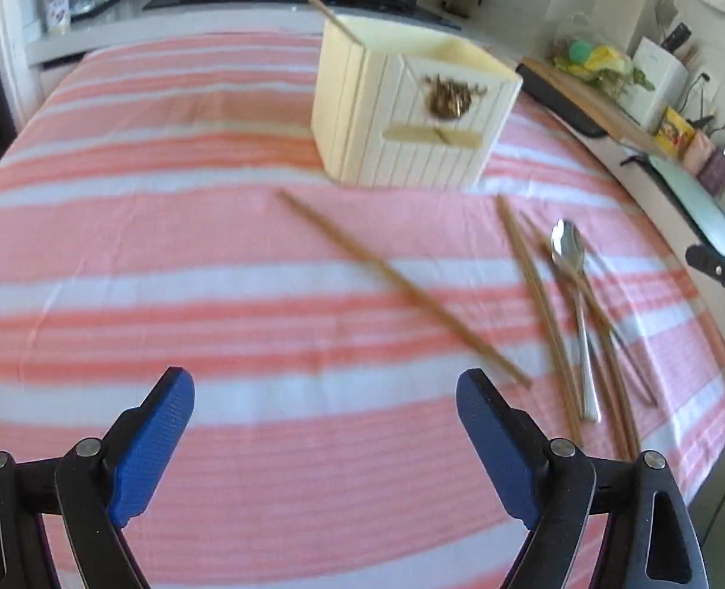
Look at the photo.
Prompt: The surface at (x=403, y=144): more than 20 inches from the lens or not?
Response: no

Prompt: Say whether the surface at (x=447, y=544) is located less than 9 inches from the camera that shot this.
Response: yes

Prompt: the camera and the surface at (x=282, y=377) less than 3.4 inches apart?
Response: no

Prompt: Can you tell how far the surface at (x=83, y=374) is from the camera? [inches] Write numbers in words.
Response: six inches

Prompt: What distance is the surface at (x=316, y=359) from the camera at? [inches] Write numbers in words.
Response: eight inches

